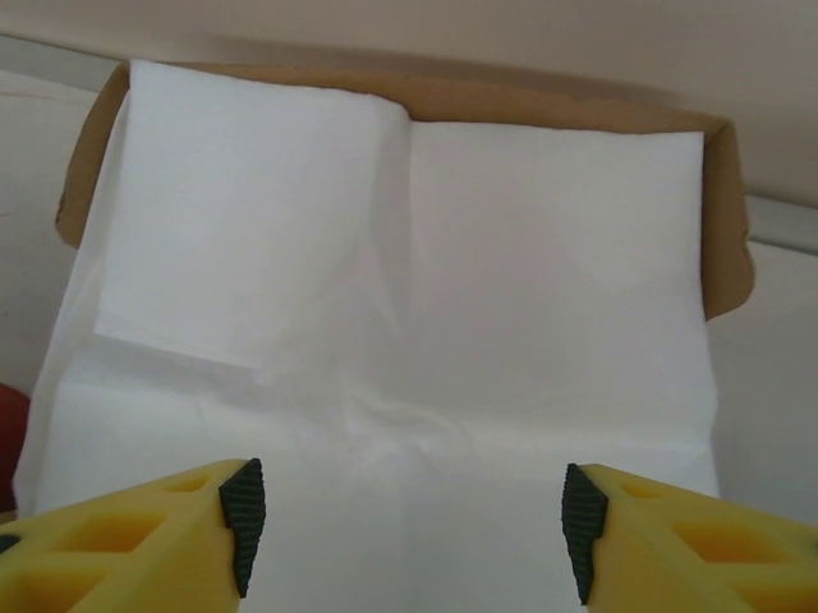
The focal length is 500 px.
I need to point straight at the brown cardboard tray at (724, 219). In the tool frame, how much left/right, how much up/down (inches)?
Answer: The gripper should go 4.1 in to the right and 0.9 in up.
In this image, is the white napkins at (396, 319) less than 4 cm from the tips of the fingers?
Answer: no
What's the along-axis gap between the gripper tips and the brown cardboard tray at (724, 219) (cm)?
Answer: The brown cardboard tray at (724, 219): 9.4 cm.
